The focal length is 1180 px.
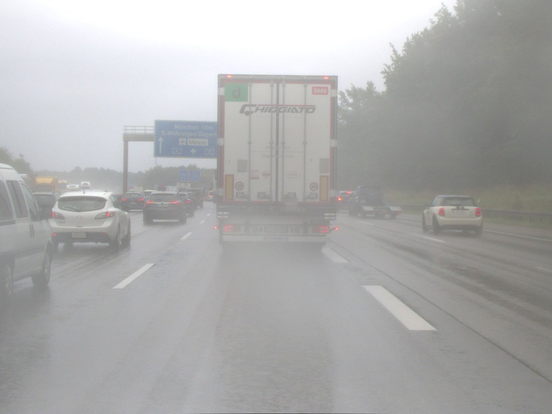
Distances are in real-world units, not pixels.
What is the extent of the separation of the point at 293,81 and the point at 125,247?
256 inches

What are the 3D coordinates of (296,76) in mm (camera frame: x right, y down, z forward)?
(442, -2785, 25340)

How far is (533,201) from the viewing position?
64278 millimetres

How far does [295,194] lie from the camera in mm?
25446

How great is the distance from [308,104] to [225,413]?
6.83m

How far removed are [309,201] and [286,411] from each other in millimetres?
4486

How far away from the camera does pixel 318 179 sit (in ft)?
83.5

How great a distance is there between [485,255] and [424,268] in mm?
15874

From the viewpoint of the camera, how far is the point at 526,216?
211ft

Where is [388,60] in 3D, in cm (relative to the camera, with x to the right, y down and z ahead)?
(238, -308, 2509)

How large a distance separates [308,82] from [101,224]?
6587mm

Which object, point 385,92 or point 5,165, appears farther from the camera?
point 385,92

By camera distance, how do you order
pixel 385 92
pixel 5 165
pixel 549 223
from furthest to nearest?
pixel 549 223
pixel 385 92
pixel 5 165

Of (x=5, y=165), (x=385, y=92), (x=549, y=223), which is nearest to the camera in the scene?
(x=5, y=165)

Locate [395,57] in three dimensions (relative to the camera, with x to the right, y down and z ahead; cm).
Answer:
(253, -315, 2502)

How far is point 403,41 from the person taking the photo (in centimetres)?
2497

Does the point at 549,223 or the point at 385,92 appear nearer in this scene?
the point at 385,92

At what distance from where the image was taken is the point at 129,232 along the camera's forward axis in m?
28.5

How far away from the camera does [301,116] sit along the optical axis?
1003 inches

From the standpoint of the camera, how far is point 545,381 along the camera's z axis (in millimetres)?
9559

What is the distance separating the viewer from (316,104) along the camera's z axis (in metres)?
25.3

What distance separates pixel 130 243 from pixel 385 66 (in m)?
7.73
